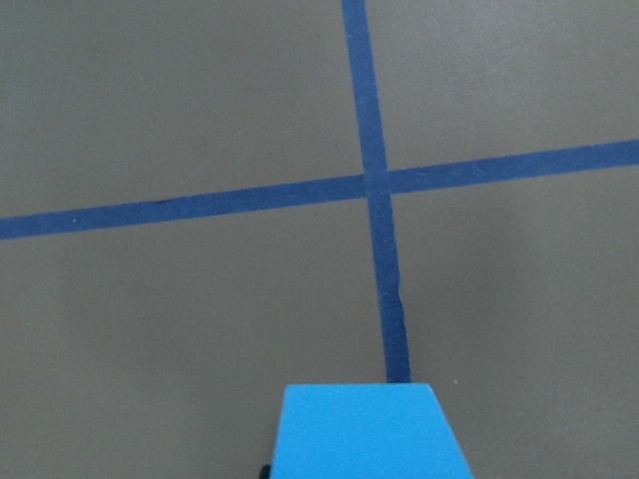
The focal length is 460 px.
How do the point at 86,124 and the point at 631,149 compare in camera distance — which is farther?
the point at 86,124

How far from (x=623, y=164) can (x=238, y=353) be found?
174 mm

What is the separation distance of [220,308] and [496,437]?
4.89 inches

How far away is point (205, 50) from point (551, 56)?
146 mm

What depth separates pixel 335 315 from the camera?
192mm

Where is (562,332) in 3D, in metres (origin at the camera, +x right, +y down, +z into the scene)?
(0.096, 0.038, 0.182)

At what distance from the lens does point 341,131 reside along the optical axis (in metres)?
0.195

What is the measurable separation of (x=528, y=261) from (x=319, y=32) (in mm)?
130

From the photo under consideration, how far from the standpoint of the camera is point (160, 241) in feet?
0.664

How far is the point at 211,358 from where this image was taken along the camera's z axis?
0.648 feet

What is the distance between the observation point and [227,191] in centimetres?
20.0

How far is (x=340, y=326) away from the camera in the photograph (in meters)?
0.192

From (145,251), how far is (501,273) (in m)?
0.151

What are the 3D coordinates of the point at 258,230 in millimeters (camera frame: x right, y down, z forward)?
(-26, -3, 198)

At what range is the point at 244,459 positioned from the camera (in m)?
0.194

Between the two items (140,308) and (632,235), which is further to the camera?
(140,308)

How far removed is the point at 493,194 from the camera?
18.7cm

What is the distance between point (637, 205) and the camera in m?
0.181

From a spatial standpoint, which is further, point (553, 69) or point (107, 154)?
point (107, 154)

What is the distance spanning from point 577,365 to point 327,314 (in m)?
0.100

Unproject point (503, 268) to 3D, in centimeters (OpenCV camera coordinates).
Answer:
(7.4, 1.3, 18.5)
